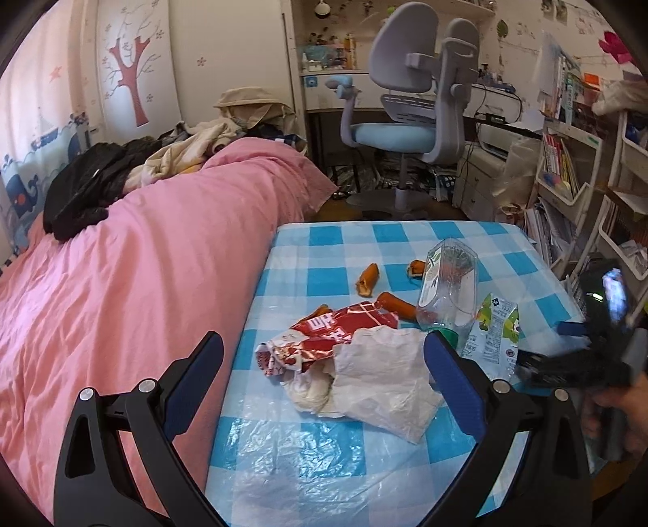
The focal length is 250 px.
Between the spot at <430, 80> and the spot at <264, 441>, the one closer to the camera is the spot at <264, 441>.
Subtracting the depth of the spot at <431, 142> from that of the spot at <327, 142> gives 104.5 cm.
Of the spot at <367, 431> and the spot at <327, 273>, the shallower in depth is the spot at <367, 431>.
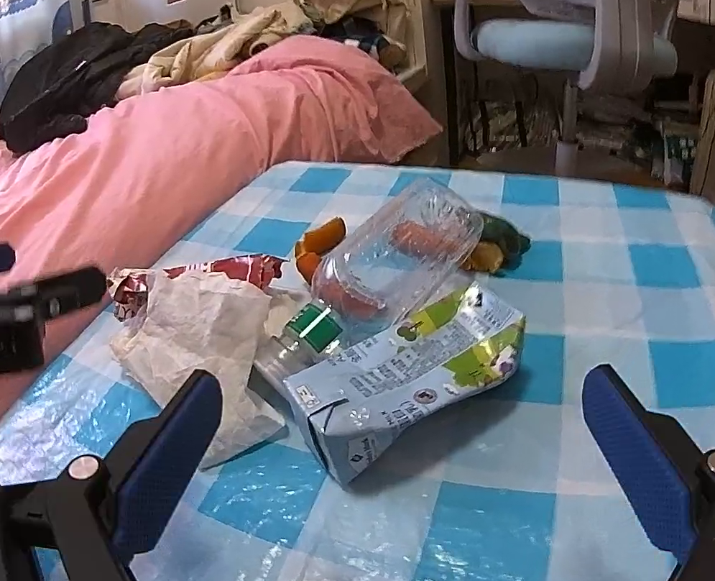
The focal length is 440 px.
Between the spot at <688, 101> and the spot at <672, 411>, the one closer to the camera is the spot at <672, 411>.
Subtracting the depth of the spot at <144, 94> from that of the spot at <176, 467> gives -71.9 cm.
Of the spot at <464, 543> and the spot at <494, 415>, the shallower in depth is the spot at <464, 543>.
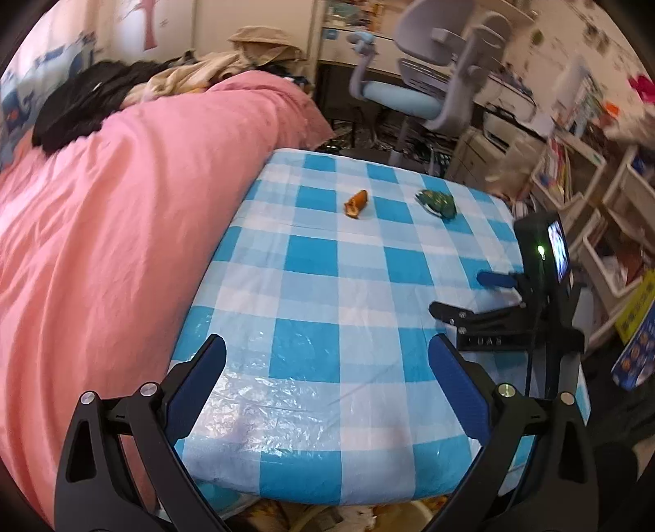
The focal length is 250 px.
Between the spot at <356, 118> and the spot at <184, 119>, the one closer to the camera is the spot at <184, 119>.
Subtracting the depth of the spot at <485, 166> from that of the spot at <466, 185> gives 19.1 cm.
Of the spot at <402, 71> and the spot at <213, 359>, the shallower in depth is the spot at <213, 359>.
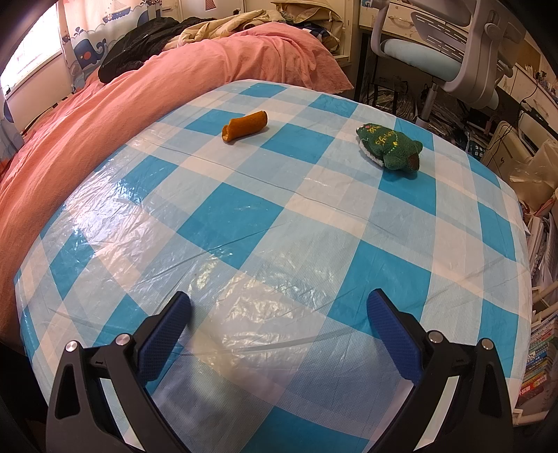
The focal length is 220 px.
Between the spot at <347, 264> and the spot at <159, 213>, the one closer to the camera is the spot at <347, 264>.
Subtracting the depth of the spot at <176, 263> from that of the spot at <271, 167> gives 4.8 cm.
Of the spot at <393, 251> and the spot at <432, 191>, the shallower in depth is the spot at <393, 251>.
